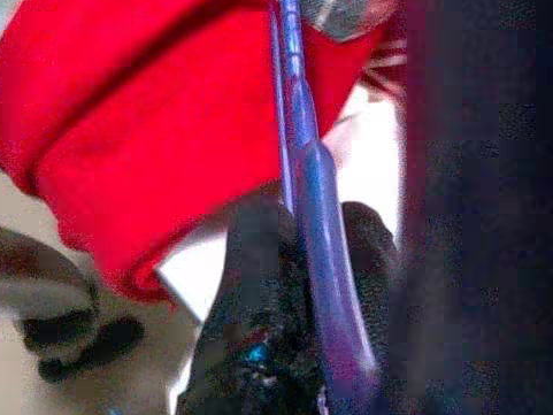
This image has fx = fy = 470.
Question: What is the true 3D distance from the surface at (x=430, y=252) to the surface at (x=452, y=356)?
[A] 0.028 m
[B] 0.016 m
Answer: [B] 0.016 m

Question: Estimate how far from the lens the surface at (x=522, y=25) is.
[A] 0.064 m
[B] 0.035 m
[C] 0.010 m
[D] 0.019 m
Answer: [A] 0.064 m

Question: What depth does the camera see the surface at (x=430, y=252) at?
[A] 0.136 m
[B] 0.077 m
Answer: [B] 0.077 m

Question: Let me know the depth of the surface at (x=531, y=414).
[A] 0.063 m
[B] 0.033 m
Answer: [A] 0.063 m

